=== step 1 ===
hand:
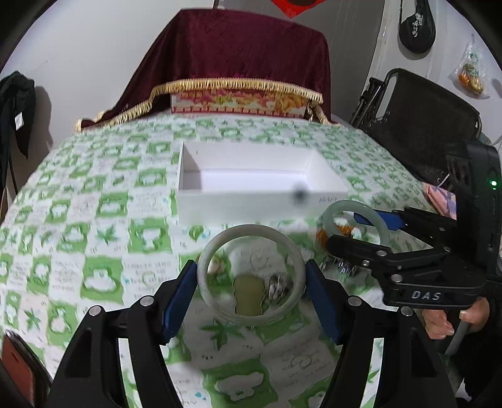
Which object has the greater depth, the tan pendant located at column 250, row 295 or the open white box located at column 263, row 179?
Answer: The open white box.
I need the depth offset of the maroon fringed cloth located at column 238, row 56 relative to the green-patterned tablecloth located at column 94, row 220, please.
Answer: 21.0 centimeters.
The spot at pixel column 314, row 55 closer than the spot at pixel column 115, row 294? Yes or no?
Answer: No.
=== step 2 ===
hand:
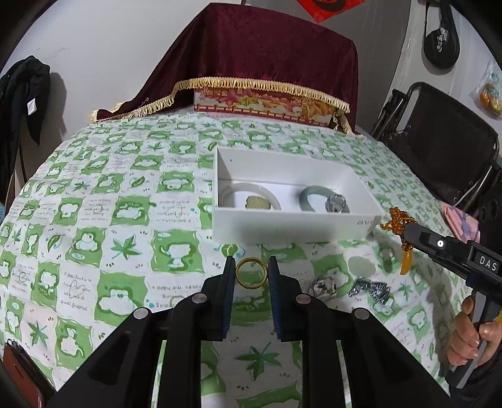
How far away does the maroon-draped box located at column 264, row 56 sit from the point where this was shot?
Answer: 35.5 centimeters.
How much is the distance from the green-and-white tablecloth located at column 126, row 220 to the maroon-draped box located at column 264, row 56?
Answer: 45.9 centimeters.
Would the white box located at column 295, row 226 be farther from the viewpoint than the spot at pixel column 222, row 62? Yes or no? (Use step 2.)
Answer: No.
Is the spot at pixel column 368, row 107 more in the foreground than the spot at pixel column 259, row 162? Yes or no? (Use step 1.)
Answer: No.
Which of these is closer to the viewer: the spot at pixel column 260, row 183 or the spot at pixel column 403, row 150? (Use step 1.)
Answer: The spot at pixel column 260, row 183.
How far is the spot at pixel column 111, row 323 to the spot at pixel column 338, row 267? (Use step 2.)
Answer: 20.8 centimeters.
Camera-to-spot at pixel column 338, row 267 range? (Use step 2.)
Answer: 17.6 centimeters.
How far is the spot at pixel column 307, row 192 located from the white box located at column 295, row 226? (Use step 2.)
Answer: 8.8 centimeters.
